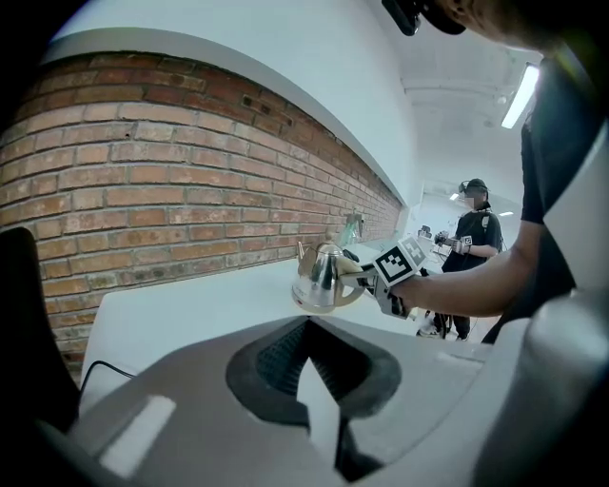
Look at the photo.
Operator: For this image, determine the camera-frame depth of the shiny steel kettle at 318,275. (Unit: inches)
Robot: approximately 14.9 inches
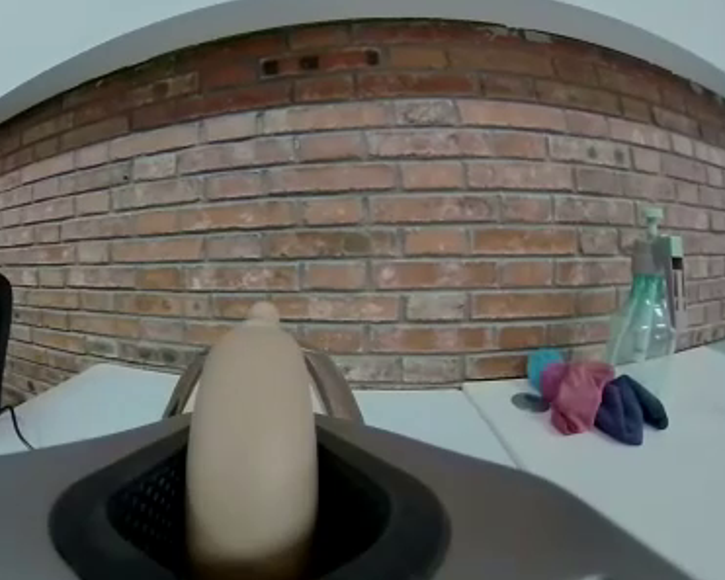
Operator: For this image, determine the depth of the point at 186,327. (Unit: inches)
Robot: approximately 21.1 inches
